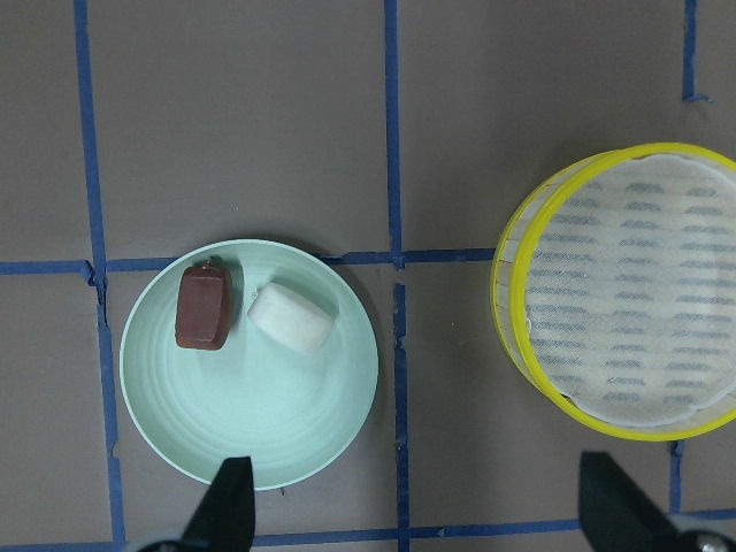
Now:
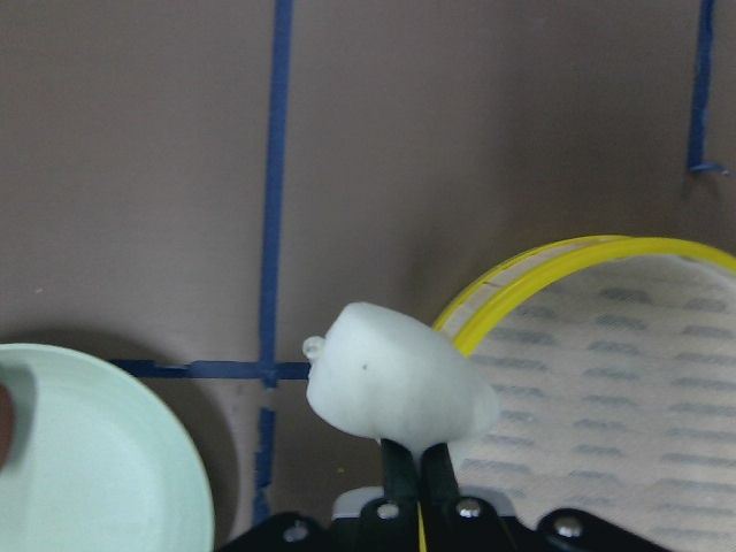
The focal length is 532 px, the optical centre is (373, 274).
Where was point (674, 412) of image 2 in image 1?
[683, 266]
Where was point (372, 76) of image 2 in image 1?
[460, 46]
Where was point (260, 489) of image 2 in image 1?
[398, 338]
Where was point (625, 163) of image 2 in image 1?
[639, 99]
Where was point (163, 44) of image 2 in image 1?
[315, 32]
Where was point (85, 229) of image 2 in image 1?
[268, 164]
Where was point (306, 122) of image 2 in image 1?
[416, 81]
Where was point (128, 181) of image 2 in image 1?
[296, 129]
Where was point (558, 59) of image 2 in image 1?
[589, 27]
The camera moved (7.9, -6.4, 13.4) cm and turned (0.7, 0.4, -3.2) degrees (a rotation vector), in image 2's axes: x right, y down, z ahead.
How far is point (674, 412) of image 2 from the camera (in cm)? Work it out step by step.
In image 1: (683, 266)
Lens distortion: small
With the camera's turn undone = (683, 266) rotated by (-0.7, -0.4, 3.2) degrees = (678, 290)
Parallax in y = 290 − 412 = -122 px
Pixels from centre = 290 − 274 = 16 px
Depth = (focal length × move down − pixels from centre × move ahead) / parallax = (532 × (-6.4) − 16 × 13.4) / (-122) = (-3404.8 − 214.4) / (-122) = -3619.2 / (-122) = 29.7 cm
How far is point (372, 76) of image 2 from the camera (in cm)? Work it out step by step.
In image 1: (460, 46)
Lens distortion: small
With the camera's turn undone = (460, 46) rotated by (-0.7, -0.4, 3.2) degrees = (468, 59)
Parallax in x = 468 − 372 = 96 px
Pixels from centre = 468 − 373 = 95 px
Depth = (focal length × move right − pixels from centre × move ahead) / parallax = (532 × 7.9 − 95 × 13.4) / 96 = (4202.8 − 1273) / 96 = 2929.8 / 96 = 30.5 cm
